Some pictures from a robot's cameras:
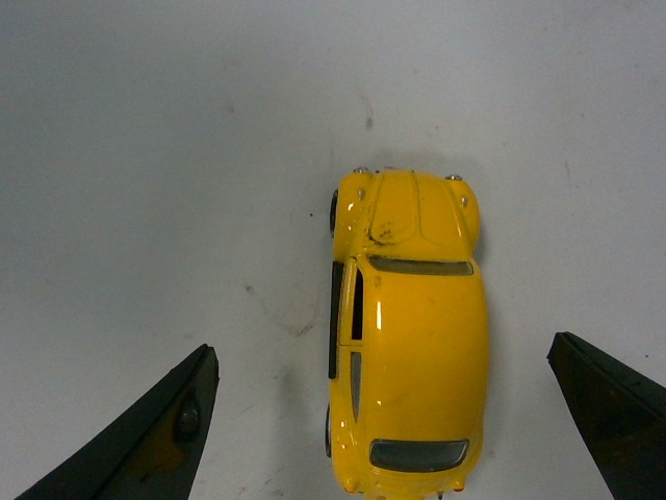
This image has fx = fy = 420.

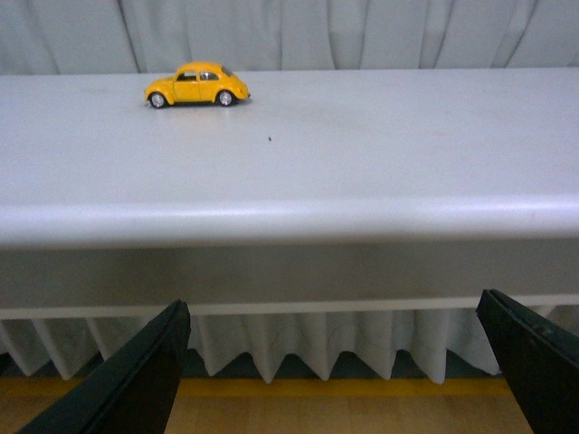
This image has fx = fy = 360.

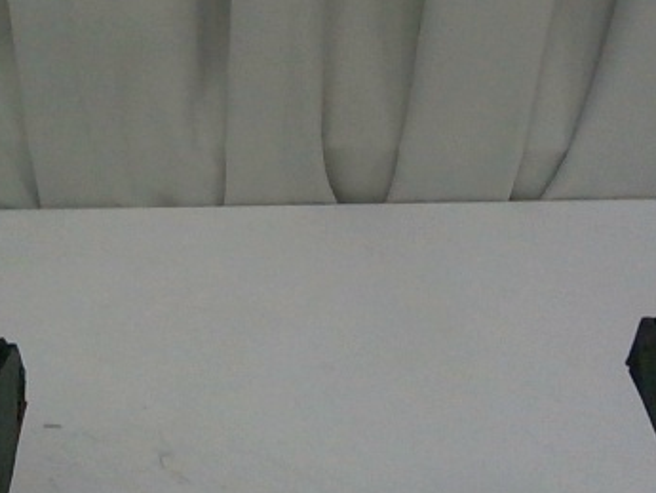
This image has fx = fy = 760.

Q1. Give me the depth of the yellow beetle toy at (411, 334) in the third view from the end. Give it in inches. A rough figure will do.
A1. 4

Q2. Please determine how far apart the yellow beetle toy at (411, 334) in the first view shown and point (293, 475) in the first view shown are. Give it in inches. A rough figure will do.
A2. 3

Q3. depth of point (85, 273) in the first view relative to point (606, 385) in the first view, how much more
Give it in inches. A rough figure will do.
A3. 2

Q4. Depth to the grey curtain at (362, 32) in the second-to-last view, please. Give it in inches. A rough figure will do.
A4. 22

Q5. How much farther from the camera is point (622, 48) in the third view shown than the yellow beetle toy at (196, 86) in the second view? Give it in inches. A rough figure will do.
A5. 5

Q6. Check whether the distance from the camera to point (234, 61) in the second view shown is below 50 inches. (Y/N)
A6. Y

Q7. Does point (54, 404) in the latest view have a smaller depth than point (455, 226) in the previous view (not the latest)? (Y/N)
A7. N

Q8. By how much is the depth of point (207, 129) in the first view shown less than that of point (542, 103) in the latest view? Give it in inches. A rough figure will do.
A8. 16

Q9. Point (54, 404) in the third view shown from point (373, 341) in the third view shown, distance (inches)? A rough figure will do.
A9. 8

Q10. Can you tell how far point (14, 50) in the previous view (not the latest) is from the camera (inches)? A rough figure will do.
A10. 21

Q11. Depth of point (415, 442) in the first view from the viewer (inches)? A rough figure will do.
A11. 4

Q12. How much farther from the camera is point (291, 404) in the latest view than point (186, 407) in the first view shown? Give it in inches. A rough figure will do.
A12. 14

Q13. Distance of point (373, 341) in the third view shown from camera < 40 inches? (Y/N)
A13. Y

